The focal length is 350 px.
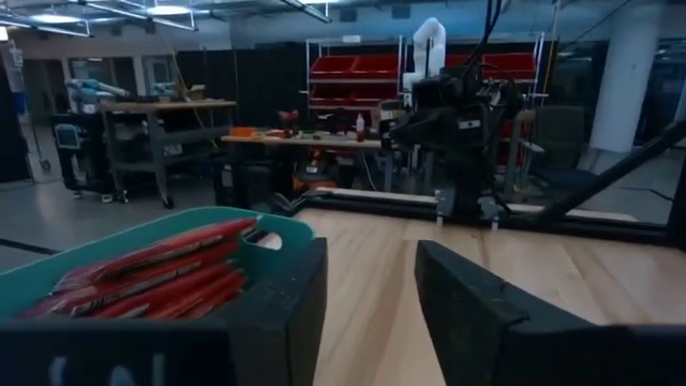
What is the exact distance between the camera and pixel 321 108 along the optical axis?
12.062 ft

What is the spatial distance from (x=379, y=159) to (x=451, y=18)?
7.975 feet

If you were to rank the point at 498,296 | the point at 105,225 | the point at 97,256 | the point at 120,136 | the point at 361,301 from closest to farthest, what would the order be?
1. the point at 498,296
2. the point at 97,256
3. the point at 361,301
4. the point at 105,225
5. the point at 120,136

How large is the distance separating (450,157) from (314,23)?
16.146ft

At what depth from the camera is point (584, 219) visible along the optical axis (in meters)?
0.714

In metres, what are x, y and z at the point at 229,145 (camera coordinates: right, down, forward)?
(-1.210, -0.539, 3.634)

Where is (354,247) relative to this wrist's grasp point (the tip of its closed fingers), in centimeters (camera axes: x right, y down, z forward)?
(0.6, 7.0, 50.7)

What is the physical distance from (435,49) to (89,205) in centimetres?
370.3

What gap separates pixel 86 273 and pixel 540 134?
3823 millimetres

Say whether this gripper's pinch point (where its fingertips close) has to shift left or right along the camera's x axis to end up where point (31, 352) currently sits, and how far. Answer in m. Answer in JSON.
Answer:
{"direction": "left", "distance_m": 0.041}

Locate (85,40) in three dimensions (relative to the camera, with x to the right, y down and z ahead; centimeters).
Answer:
(-383.7, -230.8, 506.3)

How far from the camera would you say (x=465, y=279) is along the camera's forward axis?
7.6 cm

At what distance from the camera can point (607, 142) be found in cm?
421.0

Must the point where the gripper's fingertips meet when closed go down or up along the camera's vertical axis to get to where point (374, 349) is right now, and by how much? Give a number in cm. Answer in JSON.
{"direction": "down", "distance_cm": 14.3}

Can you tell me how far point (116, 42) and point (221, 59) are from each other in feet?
6.343

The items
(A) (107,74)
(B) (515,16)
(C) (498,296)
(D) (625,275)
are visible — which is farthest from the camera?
(A) (107,74)

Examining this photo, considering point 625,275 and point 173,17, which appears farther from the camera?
point 173,17

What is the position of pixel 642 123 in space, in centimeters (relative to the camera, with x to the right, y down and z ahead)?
(369.4, -90.5, 426.5)

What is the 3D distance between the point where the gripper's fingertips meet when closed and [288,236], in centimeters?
29.6

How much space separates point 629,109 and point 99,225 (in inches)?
228.79

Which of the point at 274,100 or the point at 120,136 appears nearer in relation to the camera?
the point at 120,136

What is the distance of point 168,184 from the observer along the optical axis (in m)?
4.109

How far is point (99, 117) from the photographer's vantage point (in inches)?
140.98

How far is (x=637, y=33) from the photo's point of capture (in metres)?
3.980

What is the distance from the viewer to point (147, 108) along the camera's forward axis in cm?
351.3

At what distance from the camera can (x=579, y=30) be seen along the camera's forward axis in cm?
418.3

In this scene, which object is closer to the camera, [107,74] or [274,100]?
[274,100]
